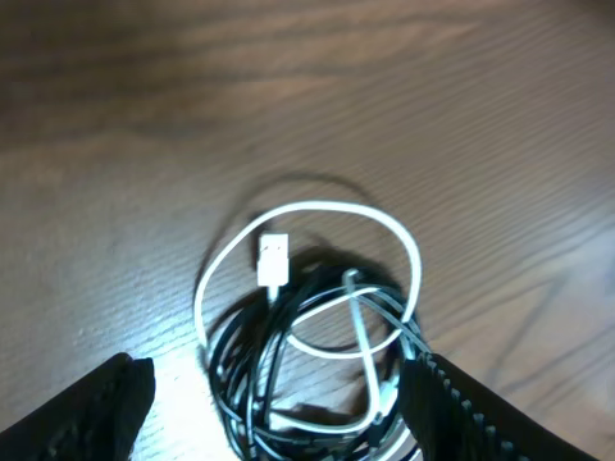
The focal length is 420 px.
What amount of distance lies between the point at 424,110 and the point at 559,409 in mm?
252

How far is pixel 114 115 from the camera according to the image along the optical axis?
176 mm

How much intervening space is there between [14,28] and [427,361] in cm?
19.1

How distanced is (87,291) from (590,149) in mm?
335

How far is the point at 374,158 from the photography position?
23.3cm

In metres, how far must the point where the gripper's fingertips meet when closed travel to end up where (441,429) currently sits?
0.036

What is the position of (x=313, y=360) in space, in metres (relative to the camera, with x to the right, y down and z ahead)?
(0.003, 0.072, 0.231)

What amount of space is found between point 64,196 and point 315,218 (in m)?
0.120

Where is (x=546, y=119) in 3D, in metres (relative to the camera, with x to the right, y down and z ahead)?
(0.158, -0.074, 0.286)

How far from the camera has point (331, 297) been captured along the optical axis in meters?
0.215

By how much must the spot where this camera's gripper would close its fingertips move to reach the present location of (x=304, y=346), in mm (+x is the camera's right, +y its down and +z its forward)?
(5, 29, 129)

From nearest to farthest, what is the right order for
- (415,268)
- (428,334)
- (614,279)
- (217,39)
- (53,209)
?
(53,209) → (217,39) → (415,268) → (428,334) → (614,279)

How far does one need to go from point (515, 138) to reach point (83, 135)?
0.827 feet

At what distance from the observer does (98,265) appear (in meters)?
0.179

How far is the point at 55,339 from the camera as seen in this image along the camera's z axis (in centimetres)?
17.5

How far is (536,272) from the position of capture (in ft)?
0.975

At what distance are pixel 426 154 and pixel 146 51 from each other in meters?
0.159

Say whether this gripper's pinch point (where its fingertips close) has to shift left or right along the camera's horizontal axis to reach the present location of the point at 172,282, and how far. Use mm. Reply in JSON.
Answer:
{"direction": "left", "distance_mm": 57}

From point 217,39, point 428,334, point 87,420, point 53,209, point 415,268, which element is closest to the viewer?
point 87,420

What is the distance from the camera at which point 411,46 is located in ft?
0.773

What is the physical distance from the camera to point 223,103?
195 mm

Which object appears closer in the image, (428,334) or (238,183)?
(238,183)

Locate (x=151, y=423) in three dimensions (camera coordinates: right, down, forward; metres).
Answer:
(-0.076, 0.094, 0.197)

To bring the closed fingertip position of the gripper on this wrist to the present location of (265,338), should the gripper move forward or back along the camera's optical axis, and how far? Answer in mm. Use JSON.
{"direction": "forward", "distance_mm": 106}

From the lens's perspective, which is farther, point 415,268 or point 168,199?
point 415,268

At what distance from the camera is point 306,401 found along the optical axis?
232 millimetres

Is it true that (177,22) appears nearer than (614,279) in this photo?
Yes
